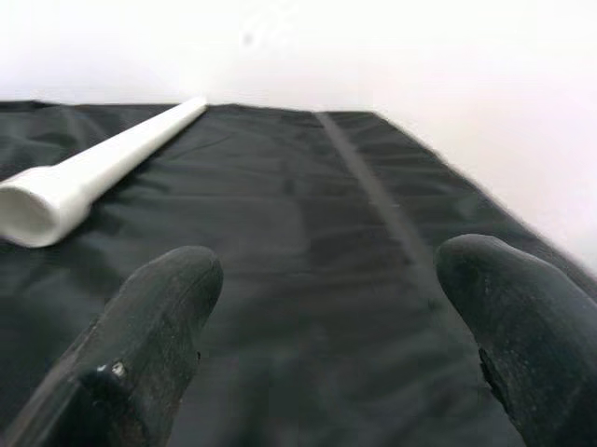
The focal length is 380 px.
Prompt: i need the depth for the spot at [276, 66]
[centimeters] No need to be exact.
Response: I'd say 58 centimeters.

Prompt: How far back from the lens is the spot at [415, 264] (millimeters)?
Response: About 210 millimeters from the camera.

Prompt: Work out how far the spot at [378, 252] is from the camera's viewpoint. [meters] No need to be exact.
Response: Somewhere near 0.23 meters.

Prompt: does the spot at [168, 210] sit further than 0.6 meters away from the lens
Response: No

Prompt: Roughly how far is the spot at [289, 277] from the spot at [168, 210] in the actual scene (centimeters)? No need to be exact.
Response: Best guess: 13 centimeters.

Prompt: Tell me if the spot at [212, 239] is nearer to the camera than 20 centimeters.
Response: No

